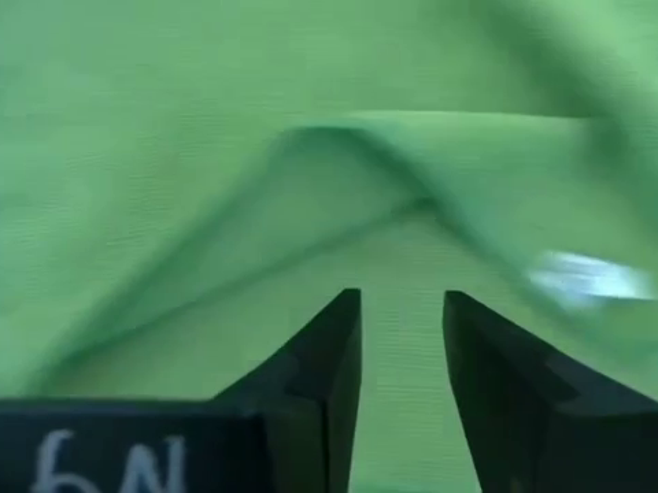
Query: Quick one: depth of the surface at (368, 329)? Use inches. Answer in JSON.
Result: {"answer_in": 6.1}
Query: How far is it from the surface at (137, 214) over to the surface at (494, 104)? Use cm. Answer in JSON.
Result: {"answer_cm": 13.9}
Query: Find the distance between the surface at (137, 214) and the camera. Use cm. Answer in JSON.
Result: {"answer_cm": 16.6}
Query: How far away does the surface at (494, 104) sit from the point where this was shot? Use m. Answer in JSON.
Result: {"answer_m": 0.168}
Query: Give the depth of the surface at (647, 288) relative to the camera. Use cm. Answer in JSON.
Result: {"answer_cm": 15.3}
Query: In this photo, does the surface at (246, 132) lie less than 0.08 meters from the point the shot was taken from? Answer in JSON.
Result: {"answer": false}
